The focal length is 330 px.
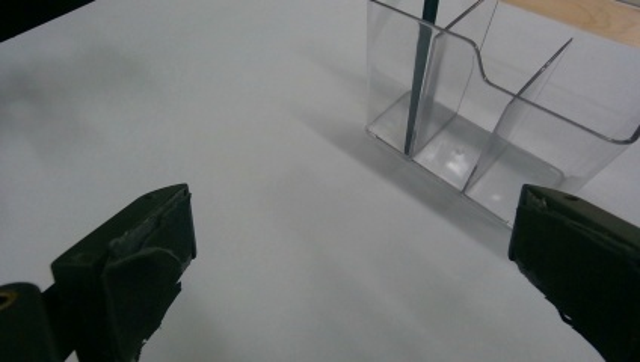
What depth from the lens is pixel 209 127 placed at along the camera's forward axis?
264mm

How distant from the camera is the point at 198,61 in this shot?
31.1cm

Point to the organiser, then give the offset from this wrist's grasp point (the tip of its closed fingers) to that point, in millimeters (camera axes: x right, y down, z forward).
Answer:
(529, 142), offset (85, -24, 34)

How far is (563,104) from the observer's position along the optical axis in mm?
239

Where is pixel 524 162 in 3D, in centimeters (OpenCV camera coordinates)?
(9.9, -0.9, 15.7)

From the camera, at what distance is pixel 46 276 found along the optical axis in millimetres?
209

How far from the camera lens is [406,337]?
0.17 m

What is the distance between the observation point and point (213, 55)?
1.028 ft

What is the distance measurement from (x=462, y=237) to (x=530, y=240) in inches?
4.77

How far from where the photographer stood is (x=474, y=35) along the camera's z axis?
0.18 m

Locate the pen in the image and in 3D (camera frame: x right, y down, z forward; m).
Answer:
(418, 83), at (0.052, -0.051, 0.171)

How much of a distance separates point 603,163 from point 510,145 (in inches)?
1.41

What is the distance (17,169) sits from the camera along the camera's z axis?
10.26 inches

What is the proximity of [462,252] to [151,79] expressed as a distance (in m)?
0.30

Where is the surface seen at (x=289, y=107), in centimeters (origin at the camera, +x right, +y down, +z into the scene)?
(-2.5, -5.9, 26.6)

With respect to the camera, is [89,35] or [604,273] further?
[89,35]

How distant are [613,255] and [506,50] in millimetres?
263

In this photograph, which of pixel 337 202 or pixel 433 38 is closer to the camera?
pixel 433 38

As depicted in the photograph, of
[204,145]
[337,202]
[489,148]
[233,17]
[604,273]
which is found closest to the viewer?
[604,273]
